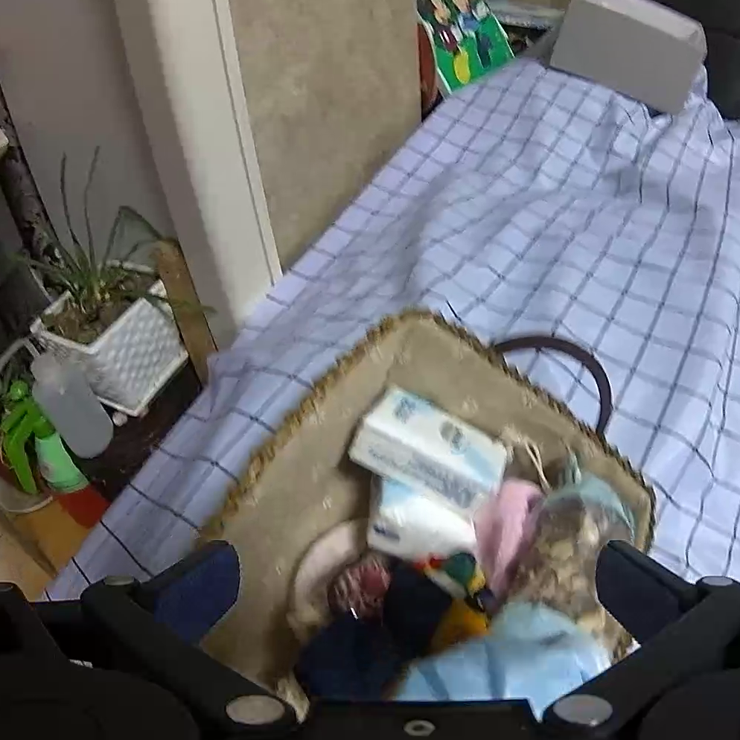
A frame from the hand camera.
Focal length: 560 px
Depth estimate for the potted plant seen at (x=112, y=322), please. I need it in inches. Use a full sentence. The potted plant seen at (x=112, y=322) is at a depth of 19.7 inches.
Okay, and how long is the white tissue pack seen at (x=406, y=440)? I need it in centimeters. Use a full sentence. The span of the white tissue pack seen at (x=406, y=440) along its longest direction is 7.2 centimeters.
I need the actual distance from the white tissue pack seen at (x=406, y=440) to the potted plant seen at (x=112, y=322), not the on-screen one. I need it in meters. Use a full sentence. The distance from the white tissue pack seen at (x=406, y=440) to the potted plant seen at (x=112, y=322) is 0.401 meters.
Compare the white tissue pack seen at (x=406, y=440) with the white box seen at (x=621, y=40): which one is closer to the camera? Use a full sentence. In the comparison between the white tissue pack seen at (x=406, y=440) and the white box seen at (x=621, y=40), the closer to the camera is the white tissue pack.
